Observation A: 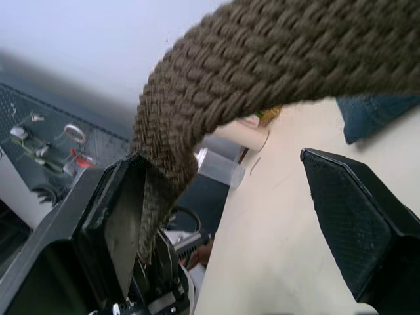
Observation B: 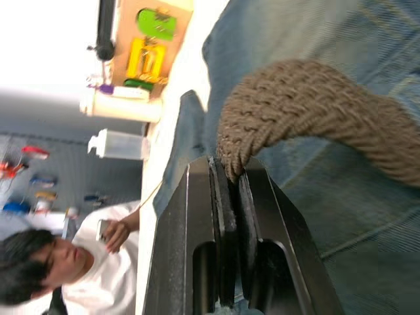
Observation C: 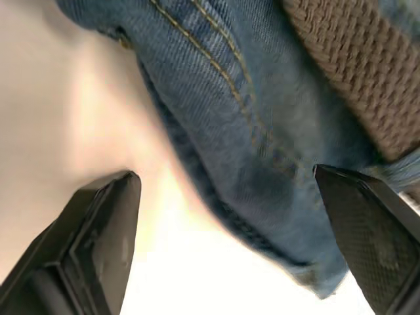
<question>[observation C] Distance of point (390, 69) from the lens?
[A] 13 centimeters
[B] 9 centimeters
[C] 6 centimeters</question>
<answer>B</answer>
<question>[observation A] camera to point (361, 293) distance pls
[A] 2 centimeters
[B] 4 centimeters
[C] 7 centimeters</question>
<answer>C</answer>
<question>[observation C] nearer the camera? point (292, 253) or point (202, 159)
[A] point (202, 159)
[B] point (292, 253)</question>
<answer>A</answer>
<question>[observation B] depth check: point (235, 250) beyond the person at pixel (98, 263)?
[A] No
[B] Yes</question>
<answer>A</answer>
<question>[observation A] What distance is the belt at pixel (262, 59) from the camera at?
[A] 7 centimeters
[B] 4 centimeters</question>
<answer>A</answer>
